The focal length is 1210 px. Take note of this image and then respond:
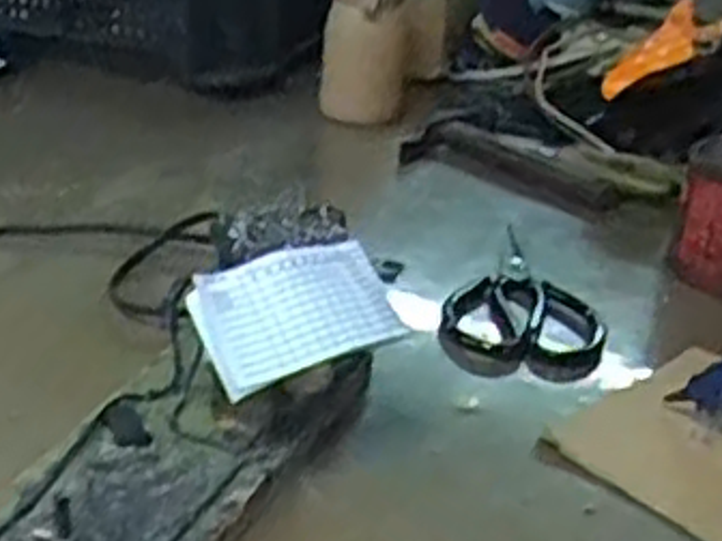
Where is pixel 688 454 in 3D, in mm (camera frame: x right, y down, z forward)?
(181, 102, 683)

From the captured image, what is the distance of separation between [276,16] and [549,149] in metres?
0.283

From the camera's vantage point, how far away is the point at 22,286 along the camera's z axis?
2.619ft

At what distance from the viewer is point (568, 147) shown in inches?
41.39

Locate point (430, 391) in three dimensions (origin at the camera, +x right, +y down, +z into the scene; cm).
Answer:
(4.1, 7.2, 71.5)

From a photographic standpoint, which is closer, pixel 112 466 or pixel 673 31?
pixel 112 466

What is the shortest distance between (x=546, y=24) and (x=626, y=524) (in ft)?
2.741

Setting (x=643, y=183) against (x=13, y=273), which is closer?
(x=13, y=273)

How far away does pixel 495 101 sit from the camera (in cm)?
113.4

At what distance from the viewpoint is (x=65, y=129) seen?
1.241 m

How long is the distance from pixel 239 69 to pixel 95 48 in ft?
0.574

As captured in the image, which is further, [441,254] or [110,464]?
[441,254]

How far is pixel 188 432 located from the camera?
63.3 cm

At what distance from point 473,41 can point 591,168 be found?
0.772 ft

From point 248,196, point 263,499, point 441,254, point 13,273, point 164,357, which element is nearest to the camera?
point 263,499

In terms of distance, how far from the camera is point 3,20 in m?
1.249

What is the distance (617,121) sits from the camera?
40.70 inches

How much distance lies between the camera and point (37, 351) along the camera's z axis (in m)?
0.753

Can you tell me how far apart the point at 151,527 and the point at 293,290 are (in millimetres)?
136

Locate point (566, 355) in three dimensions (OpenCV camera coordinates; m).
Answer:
(0.129, 0.054, 0.774)

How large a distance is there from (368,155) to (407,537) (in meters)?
0.558

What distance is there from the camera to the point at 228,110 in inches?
46.14

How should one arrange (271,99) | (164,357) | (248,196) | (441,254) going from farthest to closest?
1. (271,99)
2. (248,196)
3. (441,254)
4. (164,357)
